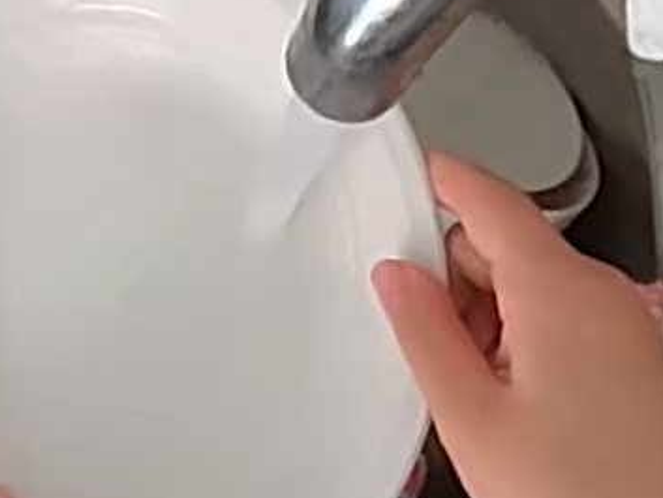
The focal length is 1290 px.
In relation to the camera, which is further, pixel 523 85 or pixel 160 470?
pixel 523 85

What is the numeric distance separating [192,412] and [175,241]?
0.186ft

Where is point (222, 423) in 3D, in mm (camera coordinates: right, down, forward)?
(-35, 57, 415)

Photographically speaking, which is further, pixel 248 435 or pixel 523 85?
pixel 523 85

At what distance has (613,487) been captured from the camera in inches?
12.50

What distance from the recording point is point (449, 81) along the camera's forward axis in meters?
0.624

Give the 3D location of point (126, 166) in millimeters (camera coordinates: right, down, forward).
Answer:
(-68, -27, 426)

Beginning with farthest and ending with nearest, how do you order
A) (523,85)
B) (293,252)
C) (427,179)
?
(523,85), (293,252), (427,179)

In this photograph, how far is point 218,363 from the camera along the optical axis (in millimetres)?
417

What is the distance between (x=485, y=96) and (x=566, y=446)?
0.323 m

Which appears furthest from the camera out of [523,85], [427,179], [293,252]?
[523,85]

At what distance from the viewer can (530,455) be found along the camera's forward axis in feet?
1.059

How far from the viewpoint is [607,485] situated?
31.8 centimetres

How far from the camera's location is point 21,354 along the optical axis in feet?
1.452

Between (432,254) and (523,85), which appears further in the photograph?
(523,85)

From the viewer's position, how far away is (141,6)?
1.357ft

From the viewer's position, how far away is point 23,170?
1.426 feet

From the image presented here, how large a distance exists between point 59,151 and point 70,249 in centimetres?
3.3

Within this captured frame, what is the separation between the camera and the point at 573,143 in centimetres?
60.3

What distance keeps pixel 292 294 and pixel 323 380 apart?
0.030 meters

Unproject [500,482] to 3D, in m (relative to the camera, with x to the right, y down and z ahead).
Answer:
(0.043, 0.059, 0.327)

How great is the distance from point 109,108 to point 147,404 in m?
0.099
